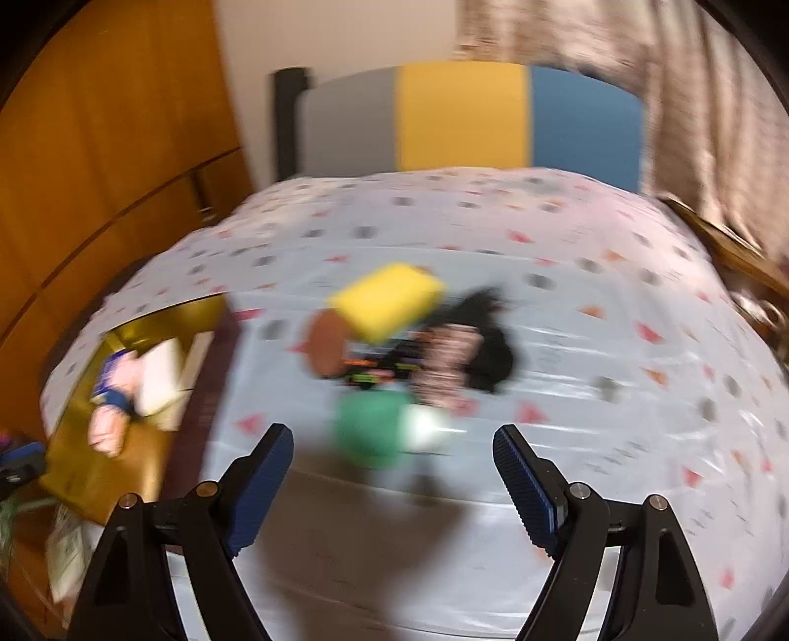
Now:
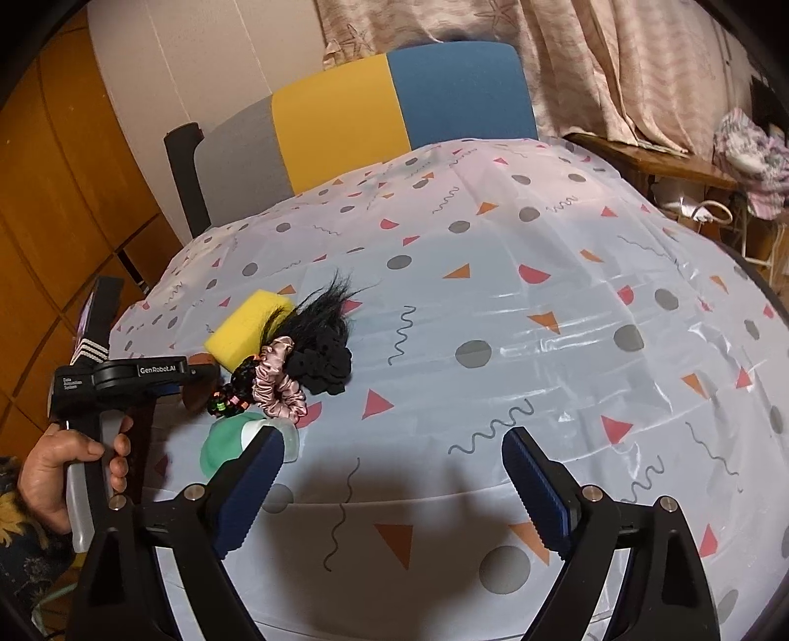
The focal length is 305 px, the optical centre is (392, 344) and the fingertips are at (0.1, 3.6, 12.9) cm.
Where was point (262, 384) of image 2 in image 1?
[429, 367]
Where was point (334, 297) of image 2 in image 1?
[493, 298]
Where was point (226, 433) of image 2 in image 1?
[383, 410]
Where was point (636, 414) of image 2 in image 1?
[704, 470]
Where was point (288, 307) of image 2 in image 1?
[443, 292]
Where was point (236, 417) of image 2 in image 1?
[381, 394]
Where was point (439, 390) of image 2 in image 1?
[578, 413]
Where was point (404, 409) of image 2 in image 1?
[552, 424]
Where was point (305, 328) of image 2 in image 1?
[465, 319]
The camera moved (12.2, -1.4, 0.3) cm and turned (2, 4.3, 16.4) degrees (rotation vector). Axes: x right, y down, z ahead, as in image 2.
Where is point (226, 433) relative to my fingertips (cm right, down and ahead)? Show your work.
Same point in image 1: (383, 410)
Lens distortion: too large to triangulate
Depth ~ 20.8 cm
Right of the camera ~ -13.2 cm
Down from the camera ~ 7.1 cm
From the fingertips = (right, down, depth) - fingertips = (-13.2, 7.1, 20.8) - (0.1, 3.6, 12.9) = (-13.3, 3.5, 7.9) cm
Between the fingers? no
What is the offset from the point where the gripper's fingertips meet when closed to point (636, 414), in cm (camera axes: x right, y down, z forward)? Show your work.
Same point in image 1: (704, 470)
Lens distortion: too large to triangulate
Depth ~ 16.4 cm
Right of the camera ~ 17.8 cm
Down from the camera ~ 5.1 cm
From the fingertips = (right, down, depth) - fingertips = (17.8, 5.1, 16.4) - (0.1, 3.6, 12.9) = (17.7, 1.5, 3.5) cm
Between the fingers? no
